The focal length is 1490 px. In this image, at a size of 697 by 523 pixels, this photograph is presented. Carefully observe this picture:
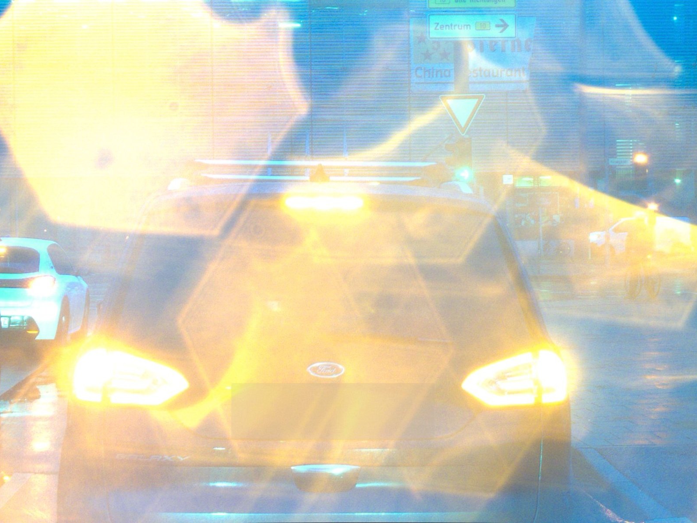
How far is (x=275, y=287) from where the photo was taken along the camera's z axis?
15.5ft

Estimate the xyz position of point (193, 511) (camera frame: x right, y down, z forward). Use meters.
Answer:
(-0.49, 0.78, 4.68)

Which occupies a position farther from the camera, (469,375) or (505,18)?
(505,18)

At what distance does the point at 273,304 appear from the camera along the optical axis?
4.71m

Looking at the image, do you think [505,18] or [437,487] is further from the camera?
[505,18]

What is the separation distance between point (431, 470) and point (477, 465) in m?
0.15

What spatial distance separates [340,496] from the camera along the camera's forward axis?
4677mm

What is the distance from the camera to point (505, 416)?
484 centimetres

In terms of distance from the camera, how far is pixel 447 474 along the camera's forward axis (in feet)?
15.3

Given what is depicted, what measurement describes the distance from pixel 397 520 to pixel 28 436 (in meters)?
13.8

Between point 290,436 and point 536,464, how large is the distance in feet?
2.59

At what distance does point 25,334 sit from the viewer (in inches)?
699

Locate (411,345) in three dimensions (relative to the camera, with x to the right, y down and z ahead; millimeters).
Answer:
(199, 265, 4721)

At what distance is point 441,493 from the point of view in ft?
15.4

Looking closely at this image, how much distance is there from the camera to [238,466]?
4.69 m

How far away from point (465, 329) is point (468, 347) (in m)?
0.07

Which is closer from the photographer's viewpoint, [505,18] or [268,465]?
[268,465]

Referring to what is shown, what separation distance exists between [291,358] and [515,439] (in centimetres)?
77

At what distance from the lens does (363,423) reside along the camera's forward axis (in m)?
4.71

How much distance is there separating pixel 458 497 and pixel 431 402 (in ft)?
1.01

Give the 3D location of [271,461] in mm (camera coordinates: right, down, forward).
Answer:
(-241, 621, 4677)
